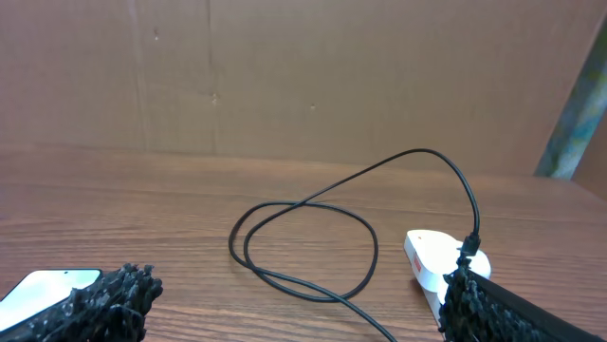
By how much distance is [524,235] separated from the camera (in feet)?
1.473

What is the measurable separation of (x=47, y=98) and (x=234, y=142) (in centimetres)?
38.0

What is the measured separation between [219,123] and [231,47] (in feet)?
0.482

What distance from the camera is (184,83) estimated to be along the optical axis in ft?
1.933

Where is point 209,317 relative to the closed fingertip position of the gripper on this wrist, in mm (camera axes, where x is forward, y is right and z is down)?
(198, -88, 107)

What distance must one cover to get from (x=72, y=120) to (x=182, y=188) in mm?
324

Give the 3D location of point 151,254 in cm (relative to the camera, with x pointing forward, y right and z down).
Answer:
(36.6, -17.9, 10.1)

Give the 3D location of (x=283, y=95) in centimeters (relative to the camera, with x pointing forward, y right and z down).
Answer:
(59.2, -3.4, -14.2)

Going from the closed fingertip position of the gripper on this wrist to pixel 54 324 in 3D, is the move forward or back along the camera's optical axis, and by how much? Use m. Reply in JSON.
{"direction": "back", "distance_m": 0.036}

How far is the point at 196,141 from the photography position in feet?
2.085

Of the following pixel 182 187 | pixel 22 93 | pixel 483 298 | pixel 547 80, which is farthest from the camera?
pixel 22 93

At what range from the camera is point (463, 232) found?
44.5 cm

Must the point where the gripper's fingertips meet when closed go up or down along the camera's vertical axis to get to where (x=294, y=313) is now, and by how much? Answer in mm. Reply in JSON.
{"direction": "down", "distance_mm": 108}

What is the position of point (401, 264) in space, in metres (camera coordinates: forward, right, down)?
(0.376, 0.124, 0.116)

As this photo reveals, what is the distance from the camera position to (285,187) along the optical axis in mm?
533

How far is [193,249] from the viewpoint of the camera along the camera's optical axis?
1.243 feet

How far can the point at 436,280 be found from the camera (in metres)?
0.297

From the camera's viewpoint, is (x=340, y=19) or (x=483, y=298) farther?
(x=340, y=19)

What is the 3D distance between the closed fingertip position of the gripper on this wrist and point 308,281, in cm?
26.4

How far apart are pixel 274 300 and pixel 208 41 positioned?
46.3cm

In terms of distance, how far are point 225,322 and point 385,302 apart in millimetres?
164

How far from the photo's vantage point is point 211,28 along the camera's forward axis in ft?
1.802

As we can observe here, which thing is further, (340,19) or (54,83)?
(54,83)

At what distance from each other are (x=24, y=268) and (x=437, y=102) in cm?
66.6

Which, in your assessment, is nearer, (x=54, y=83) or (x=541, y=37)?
(x=541, y=37)

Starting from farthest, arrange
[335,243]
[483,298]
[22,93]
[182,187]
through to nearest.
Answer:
[22,93], [182,187], [335,243], [483,298]

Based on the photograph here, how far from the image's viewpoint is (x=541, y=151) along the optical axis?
0.622 m
